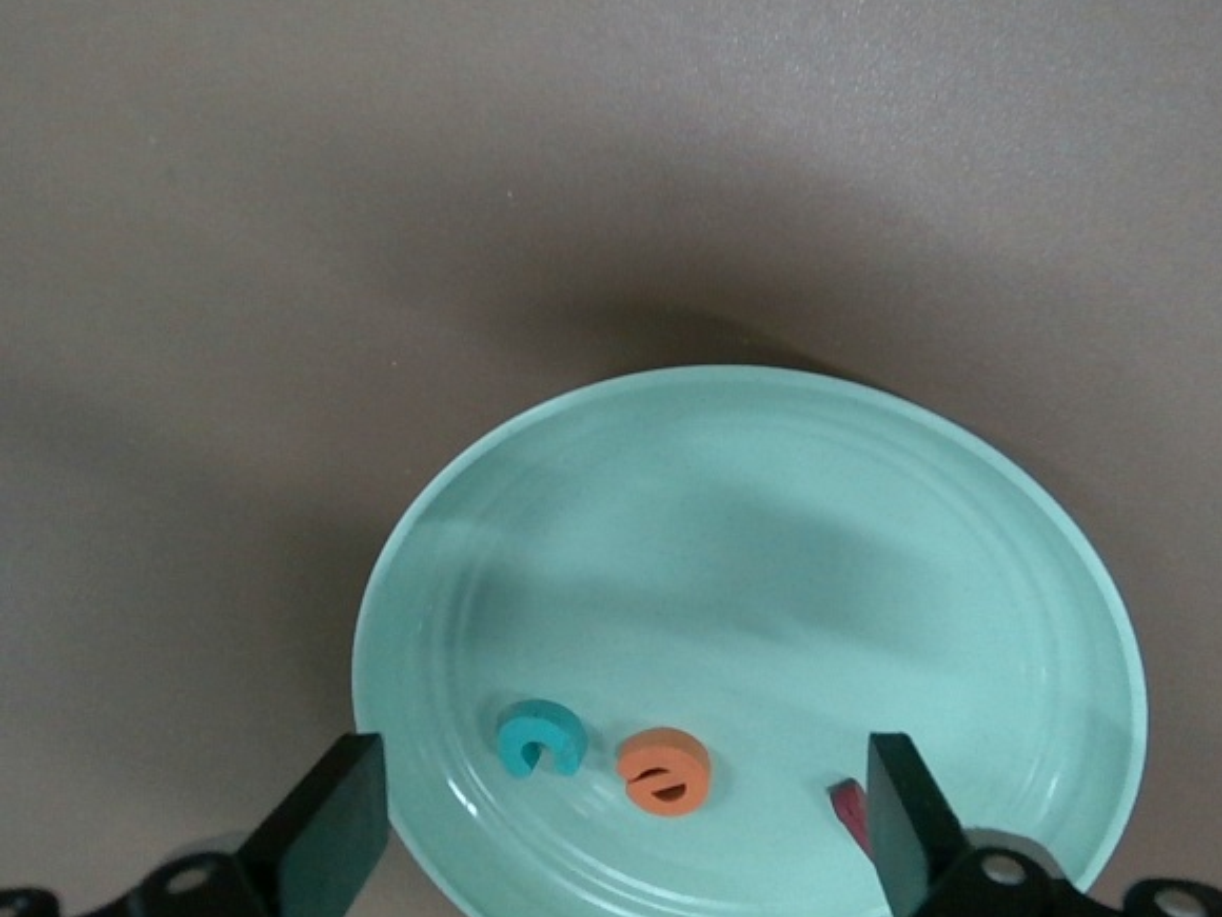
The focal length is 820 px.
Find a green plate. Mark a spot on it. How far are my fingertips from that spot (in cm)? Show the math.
Where the fingertips would meet: pixel (629, 750), depth ≈ 16.4 cm
Green plate: pixel (774, 563), depth ≈ 21.2 cm
Forward = object depth - fingertip depth = 21.2 - 16.4 = 4.8 cm
Right of the fingertips ≈ 3.5 cm
Down from the fingertips ≈ -3.0 cm
Distance = sqrt(forward^2 + right^2 + down^2) = sqrt(4.8^2 + 3.5^2 + (-3.0)^2) = 6.7 cm
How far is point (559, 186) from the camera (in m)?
0.19
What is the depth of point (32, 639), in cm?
25.2
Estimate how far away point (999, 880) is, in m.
0.10
